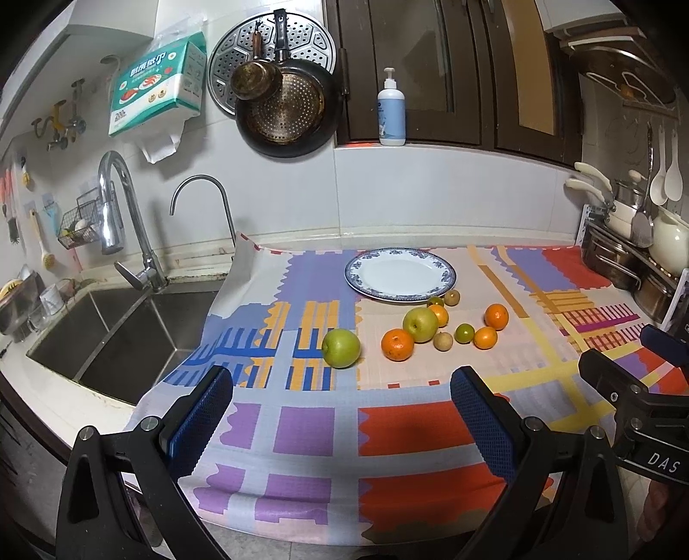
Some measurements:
How should the patterned cloth at (364, 453) be displaced, using the camera's left/right, up/down and forward/back directions, so that it sits where the bottle at (391, 100) is? Answer in m.
Answer: Right: 0.081 m, up: 0.563 m and forward: 0.214 m
With the patterned cloth at (364, 453) as the reference, is the blue-rimmed white plate at (398, 275) down or up on screen?
Answer: Up
Look at the green apple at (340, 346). Is the blue-rimmed white plate at (398, 275) farther from the camera than that, or closer?
Answer: Farther
Vertical direction only, in the image: which way is the patterned cloth at (364, 453) from the green apple, up or down?
Answer: Down
